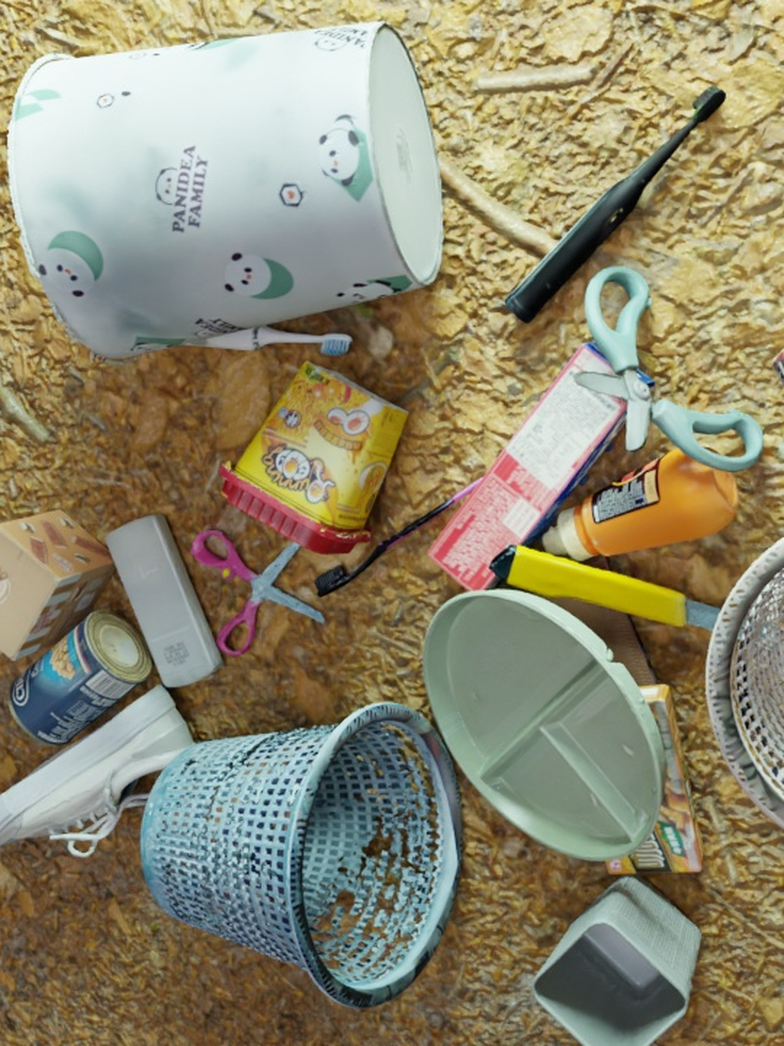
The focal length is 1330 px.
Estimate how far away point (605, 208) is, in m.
0.954
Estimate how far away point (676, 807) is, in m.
1.005
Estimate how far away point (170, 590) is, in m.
1.151
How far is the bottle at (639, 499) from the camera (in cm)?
98.5
